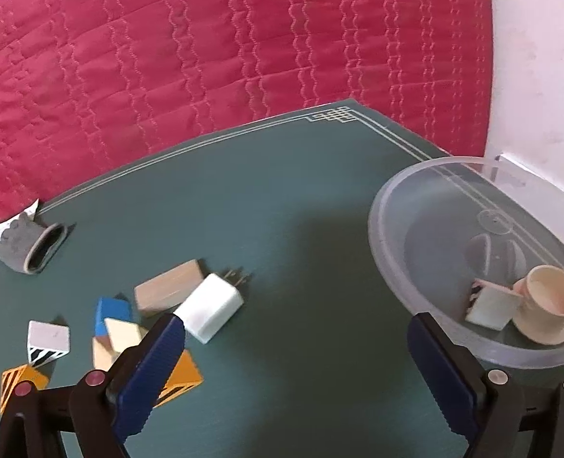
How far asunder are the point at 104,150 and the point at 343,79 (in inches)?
18.39

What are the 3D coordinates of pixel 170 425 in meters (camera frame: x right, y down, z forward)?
(-0.073, 0.124, 0.149)

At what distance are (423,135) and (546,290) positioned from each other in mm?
584

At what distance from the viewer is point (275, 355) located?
0.595 ft

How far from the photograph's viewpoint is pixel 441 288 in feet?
0.637

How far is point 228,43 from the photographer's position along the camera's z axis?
0.424 metres

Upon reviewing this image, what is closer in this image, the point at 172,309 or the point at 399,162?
the point at 172,309

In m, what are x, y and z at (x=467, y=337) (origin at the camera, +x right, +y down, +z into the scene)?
(0.100, 0.059, 0.130)

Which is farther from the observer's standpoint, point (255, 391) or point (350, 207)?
point (350, 207)

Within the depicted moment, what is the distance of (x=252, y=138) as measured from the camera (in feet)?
1.460

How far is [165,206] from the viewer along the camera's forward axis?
0.341 meters

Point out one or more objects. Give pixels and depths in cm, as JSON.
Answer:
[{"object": "bare wooden block", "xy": [169, 290], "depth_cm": 22.0}, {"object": "matt green mat", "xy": [296, 201], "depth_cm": 30.5}]

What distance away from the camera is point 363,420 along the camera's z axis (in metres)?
0.138

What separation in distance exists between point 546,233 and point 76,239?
550 millimetres

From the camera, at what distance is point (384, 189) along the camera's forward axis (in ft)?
0.781

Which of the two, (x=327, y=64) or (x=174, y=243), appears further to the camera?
(x=327, y=64)

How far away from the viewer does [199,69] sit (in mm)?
436

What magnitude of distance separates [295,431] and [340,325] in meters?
0.079
